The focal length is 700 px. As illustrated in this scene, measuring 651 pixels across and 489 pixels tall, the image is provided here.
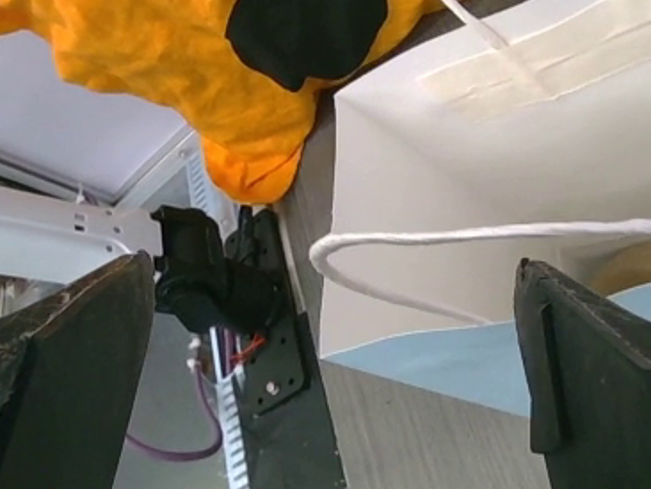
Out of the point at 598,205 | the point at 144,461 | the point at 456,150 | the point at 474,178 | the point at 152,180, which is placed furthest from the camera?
the point at 152,180

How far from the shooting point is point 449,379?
0.275 metres

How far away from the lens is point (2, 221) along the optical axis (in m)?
0.489

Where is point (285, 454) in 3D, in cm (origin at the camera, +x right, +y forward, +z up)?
(-3.4, 60.8, -17.7)

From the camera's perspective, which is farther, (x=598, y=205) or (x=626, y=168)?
(x=598, y=205)

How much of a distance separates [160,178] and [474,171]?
2.096ft

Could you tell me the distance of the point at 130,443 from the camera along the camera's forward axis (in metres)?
0.764

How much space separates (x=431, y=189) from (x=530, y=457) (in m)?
0.237

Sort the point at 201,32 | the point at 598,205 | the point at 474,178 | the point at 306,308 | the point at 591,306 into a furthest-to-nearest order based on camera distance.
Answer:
the point at 306,308 → the point at 201,32 → the point at 598,205 → the point at 474,178 → the point at 591,306

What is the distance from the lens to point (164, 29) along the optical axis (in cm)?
56.9

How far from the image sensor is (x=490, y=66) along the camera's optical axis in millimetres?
261

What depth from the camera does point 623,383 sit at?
0.302ft

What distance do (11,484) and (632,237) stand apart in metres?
0.415

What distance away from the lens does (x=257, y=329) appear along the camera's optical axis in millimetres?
649

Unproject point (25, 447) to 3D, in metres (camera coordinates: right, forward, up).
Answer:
(-0.039, 0.094, -0.026)

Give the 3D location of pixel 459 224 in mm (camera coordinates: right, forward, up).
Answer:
(63, 328, 10)

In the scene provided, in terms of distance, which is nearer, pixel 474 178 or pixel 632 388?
pixel 632 388

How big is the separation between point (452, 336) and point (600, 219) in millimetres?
186

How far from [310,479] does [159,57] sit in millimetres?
374

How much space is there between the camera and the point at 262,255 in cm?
69.7

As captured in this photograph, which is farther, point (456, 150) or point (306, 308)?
point (306, 308)

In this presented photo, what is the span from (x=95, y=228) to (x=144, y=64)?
161 millimetres

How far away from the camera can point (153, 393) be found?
2.518 feet
